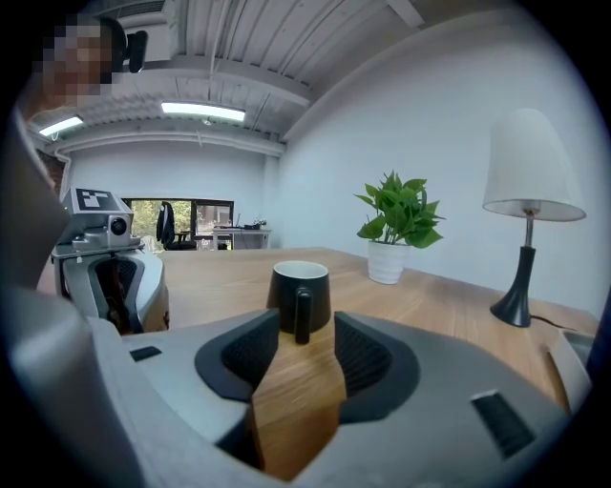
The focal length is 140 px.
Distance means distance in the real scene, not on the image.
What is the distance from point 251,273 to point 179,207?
3.331m

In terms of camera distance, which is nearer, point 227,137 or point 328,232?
point 328,232

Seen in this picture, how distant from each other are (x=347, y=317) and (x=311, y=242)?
1.684 metres

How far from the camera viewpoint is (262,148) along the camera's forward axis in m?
2.435

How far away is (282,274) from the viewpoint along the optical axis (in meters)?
0.157

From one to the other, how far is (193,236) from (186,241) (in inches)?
9.53

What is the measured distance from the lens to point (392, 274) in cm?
30.9

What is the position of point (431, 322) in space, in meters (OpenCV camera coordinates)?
(0.187, 0.121, 0.159)

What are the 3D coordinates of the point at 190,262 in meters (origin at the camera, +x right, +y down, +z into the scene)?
(-0.353, 0.063, 0.369)

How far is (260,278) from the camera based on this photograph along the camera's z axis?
31.6cm

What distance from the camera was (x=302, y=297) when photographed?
12.6 centimetres

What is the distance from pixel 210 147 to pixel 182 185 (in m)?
0.961

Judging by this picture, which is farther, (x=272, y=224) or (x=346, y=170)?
(x=272, y=224)

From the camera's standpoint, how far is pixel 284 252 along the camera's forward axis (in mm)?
635

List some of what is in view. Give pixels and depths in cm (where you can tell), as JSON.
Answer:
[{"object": "lamp", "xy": [529, 192]}, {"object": "black cup", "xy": [300, 284], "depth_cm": 15.0}]

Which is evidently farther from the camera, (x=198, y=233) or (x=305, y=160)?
(x=198, y=233)

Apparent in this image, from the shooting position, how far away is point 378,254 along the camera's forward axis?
12.55 inches

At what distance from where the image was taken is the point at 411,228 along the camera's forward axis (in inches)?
10.61
